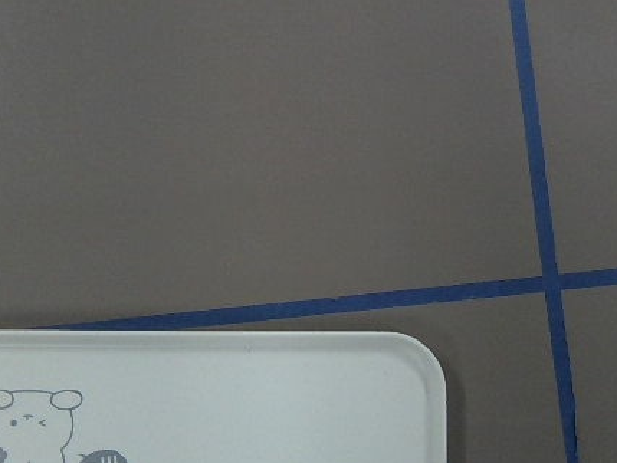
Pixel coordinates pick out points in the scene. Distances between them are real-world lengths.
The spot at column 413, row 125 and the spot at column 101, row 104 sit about 0.20 m from each other.
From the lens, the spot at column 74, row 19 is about 0.45 m away.
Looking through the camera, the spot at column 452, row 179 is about 0.41 m away.
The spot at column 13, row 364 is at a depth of 0.41 m.
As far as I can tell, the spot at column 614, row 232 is 0.40 m from the camera.
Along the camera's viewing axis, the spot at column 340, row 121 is 0.43 m out.
